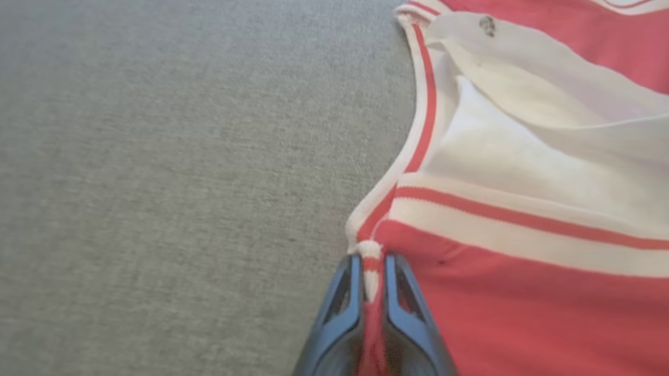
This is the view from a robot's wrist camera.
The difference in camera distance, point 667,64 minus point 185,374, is 3 inches.
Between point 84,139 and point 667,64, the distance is 10 inches.
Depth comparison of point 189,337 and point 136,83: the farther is point 136,83.
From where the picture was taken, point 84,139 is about 5 inches away.
